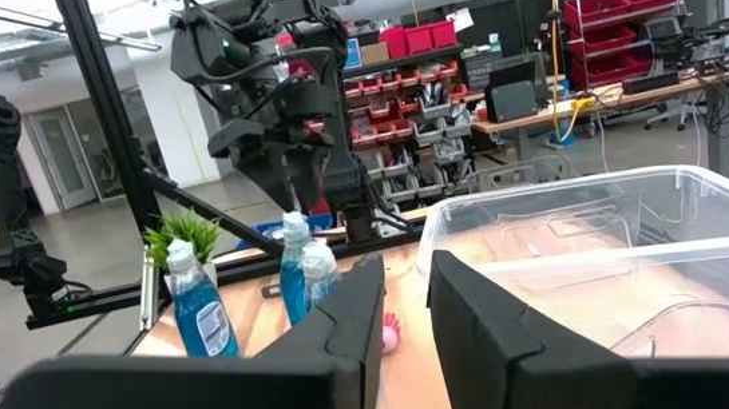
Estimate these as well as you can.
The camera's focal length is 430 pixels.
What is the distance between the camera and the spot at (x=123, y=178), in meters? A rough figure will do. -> Its depth is about 0.72 m.
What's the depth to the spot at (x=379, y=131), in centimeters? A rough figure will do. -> 239 cm.
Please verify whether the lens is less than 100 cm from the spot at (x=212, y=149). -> yep
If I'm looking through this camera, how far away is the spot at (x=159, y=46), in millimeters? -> Depth: 4921 mm.
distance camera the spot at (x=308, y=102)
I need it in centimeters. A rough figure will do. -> I'd estimate 48 cm.
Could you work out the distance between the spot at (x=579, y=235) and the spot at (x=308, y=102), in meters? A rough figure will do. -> Approximately 0.33 m.
